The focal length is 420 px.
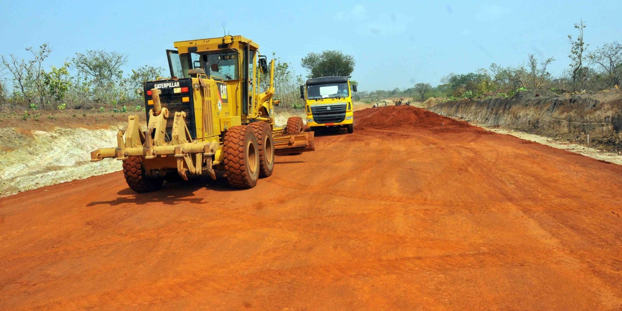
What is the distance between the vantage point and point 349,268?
14.3 ft

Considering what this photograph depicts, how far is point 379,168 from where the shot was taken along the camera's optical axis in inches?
397

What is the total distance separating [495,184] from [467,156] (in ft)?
12.3

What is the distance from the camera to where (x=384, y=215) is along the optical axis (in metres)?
6.20

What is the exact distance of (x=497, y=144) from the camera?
45.4 feet

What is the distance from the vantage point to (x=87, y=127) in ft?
54.1

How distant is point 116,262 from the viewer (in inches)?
191

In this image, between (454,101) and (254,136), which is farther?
(454,101)

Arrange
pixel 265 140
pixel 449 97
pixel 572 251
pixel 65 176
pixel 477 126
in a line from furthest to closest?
pixel 449 97 → pixel 477 126 → pixel 65 176 → pixel 265 140 → pixel 572 251

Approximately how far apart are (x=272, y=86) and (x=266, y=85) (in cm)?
472

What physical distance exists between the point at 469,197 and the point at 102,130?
1496cm

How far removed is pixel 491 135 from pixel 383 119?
13.0 m

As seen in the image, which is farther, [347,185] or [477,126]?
[477,126]

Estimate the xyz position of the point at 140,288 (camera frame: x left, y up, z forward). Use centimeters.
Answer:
(166, -130, 414)

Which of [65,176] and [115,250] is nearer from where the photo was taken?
[115,250]

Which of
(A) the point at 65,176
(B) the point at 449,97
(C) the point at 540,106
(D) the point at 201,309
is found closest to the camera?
(D) the point at 201,309

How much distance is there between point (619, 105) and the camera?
43.2 ft

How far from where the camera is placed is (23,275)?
466 centimetres

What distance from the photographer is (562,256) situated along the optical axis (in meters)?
4.47

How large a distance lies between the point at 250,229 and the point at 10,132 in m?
11.4

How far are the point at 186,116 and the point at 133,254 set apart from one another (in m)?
3.37

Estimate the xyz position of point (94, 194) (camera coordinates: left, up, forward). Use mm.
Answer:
(4443, -794, 8703)

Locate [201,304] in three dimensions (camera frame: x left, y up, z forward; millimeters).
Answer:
(975, -1325, 3775)
